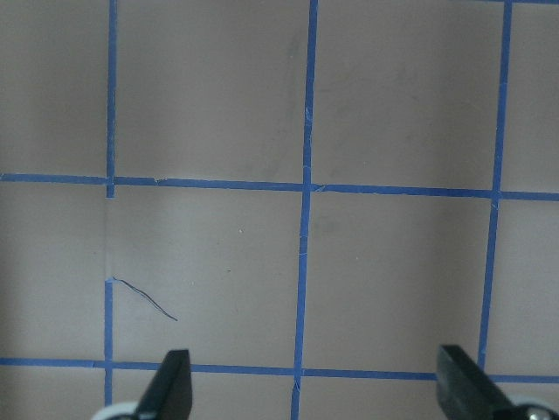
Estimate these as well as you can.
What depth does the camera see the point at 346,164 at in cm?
50.7 centimetres

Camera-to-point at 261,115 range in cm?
50.2 centimetres

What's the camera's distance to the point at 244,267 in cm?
51.8 centimetres

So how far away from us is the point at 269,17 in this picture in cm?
49.3 centimetres

